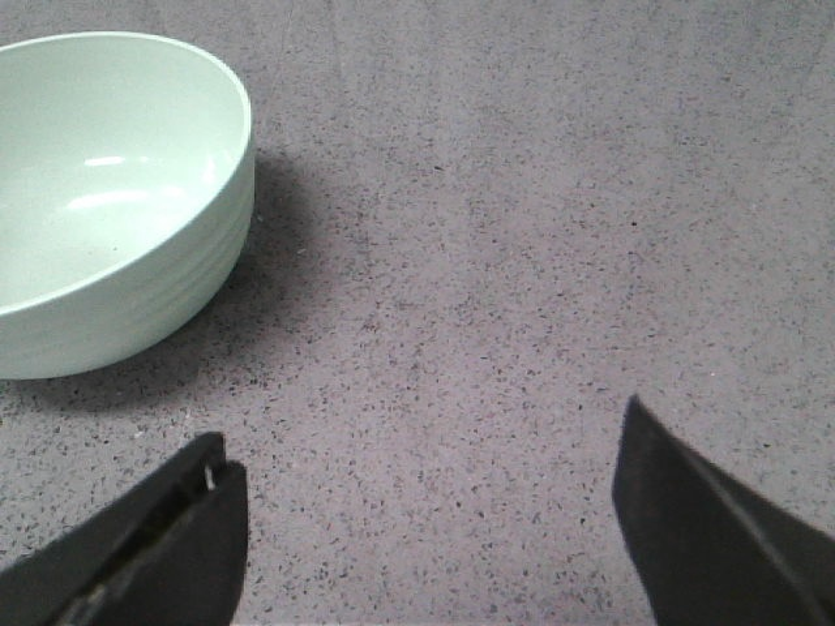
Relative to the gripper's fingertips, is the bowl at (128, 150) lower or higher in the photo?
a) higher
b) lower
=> a
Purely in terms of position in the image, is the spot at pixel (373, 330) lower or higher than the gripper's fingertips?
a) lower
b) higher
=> b
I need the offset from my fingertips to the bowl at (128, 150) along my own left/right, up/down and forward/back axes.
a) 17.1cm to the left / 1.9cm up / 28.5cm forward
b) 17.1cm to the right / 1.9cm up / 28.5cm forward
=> a
